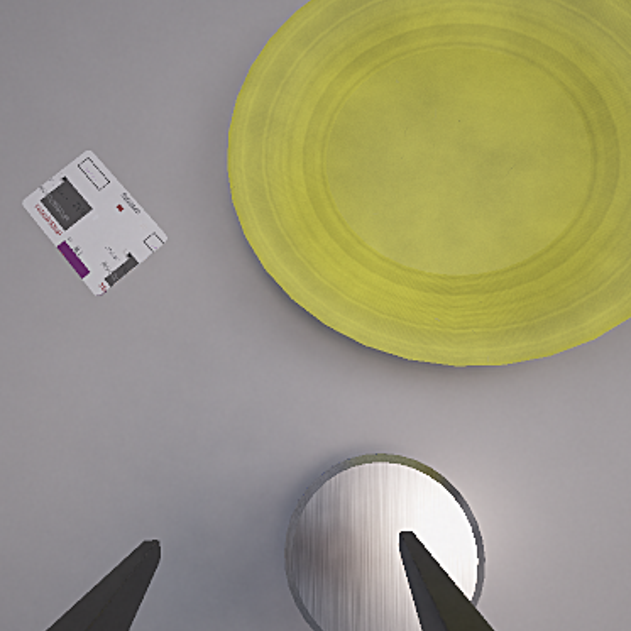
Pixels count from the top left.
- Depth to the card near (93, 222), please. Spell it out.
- Twelve inches
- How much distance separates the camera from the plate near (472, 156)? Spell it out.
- Eleven inches
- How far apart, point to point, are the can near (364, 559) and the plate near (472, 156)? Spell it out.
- Nine inches
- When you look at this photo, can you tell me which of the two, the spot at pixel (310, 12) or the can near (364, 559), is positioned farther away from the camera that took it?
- The spot at pixel (310, 12)
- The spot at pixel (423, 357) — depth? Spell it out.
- Nine inches
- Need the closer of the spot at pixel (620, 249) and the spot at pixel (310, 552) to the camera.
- The spot at pixel (310, 552)
